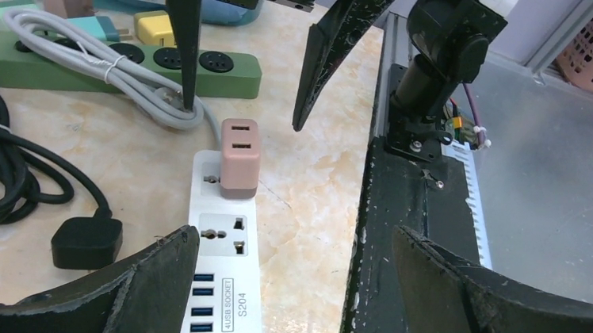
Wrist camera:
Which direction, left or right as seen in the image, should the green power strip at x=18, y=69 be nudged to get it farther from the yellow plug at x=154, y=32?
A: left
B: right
A
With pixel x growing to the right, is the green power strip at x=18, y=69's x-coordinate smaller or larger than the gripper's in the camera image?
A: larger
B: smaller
B
